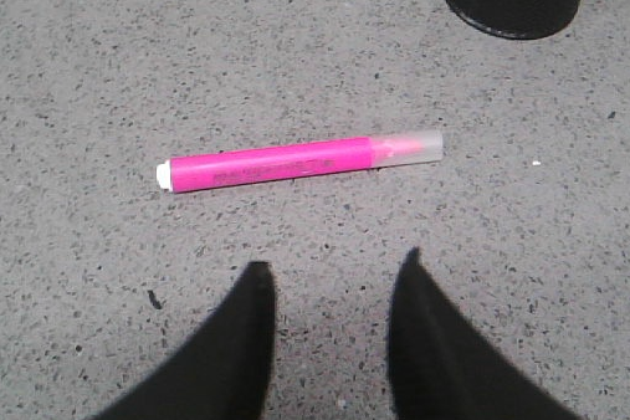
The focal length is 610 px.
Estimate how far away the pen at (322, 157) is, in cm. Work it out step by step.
Physical span ≈ 13.2 cm
Endpoints: (156, 177), (442, 144)
Span in pixels = √((442 - 156)² + (177 - 144)²) = 288 px
Distance from the camera = focal length × physical span / span in pixels = 610 × 13.2 / 288 = 28.0 cm
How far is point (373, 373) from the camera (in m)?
0.247
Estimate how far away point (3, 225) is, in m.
0.269
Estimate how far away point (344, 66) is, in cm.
32.8
